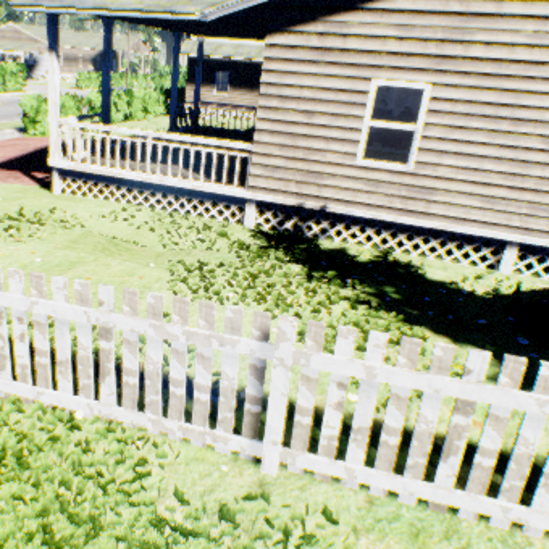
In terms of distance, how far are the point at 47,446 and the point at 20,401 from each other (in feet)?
2.32

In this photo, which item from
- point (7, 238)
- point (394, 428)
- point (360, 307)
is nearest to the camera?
point (394, 428)

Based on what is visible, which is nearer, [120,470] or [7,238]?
[120,470]

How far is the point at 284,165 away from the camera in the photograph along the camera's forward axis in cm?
1076

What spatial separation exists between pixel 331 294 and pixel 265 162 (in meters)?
4.74

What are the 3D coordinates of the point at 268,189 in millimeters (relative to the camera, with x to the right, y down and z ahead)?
(-190, -1810, 11007)

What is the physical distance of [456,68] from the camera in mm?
9624

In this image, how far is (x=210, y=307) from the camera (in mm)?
3509

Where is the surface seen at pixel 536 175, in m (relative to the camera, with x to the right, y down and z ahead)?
(4.50, -1.78, 10.01)

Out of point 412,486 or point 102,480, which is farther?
point 412,486

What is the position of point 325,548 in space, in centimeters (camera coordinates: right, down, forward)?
(28, 166, 331)

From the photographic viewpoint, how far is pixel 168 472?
12.0 ft

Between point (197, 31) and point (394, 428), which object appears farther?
point (197, 31)

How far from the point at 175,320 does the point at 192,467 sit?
1.08m

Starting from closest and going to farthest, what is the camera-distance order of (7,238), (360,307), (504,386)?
(504,386), (360,307), (7,238)

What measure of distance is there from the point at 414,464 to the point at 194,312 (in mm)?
3056

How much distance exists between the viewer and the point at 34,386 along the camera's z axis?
4.00 metres

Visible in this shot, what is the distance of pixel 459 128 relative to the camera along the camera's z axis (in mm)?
9958

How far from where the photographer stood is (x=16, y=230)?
26.5ft

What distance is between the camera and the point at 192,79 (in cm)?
3509

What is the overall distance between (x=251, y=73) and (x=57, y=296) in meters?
33.5

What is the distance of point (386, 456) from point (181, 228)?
7882 millimetres

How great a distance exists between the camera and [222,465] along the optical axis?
3711 millimetres
